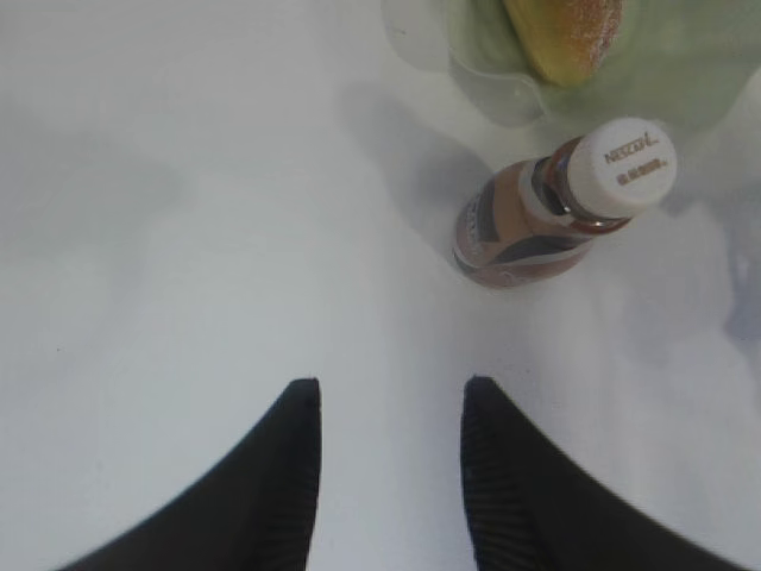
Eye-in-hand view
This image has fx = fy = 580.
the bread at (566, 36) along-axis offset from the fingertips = 24.6cm
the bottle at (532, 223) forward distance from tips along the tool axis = 13.6cm
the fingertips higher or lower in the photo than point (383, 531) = Higher
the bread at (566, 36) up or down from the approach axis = Up
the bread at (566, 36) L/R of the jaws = Right
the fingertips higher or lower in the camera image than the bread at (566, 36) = Lower
